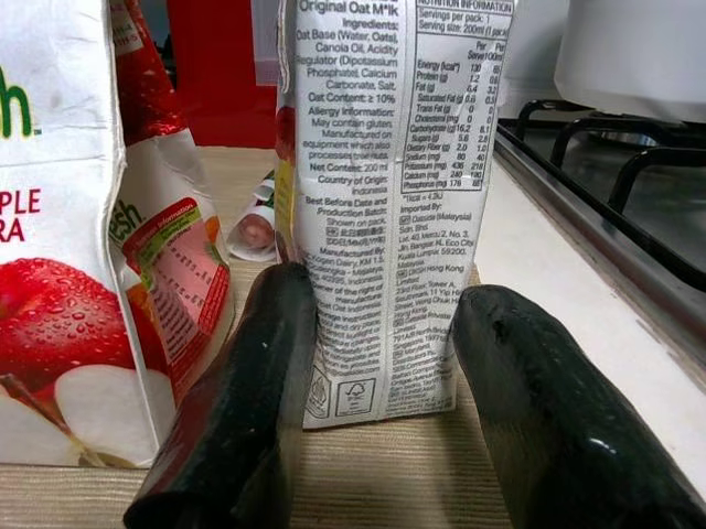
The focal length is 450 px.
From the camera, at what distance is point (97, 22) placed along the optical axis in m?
0.086

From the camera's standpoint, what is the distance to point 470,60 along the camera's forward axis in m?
0.085

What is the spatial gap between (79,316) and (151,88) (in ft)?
0.183

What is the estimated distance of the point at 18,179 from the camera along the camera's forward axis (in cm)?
8.6

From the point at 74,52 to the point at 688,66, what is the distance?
35.9cm

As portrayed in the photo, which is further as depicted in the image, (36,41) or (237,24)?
(237,24)

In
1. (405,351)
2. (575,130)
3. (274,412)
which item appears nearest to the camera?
(274,412)

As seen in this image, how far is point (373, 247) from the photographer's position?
0.093 metres

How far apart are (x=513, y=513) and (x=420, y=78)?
0.080 m

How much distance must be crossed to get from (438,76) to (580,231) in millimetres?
181

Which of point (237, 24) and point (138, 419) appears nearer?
point (138, 419)

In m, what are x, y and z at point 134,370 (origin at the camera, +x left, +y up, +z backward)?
(0.045, -0.023, -0.092)

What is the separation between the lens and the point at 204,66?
33.0cm

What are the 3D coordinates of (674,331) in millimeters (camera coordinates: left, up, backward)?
(-114, -25, -157)

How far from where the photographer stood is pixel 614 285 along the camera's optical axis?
0.190 m

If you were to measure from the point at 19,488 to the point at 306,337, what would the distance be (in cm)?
7.0

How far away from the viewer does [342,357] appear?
0.103 metres

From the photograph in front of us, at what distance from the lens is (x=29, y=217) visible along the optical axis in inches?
3.34

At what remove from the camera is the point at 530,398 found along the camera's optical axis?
6.6cm

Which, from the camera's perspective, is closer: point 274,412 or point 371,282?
point 274,412

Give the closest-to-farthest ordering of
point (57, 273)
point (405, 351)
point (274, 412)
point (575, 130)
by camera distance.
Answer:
point (274, 412), point (57, 273), point (405, 351), point (575, 130)

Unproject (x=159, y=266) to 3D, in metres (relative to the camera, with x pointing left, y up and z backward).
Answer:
(0.046, -0.002, -0.108)

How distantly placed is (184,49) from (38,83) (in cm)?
27.5
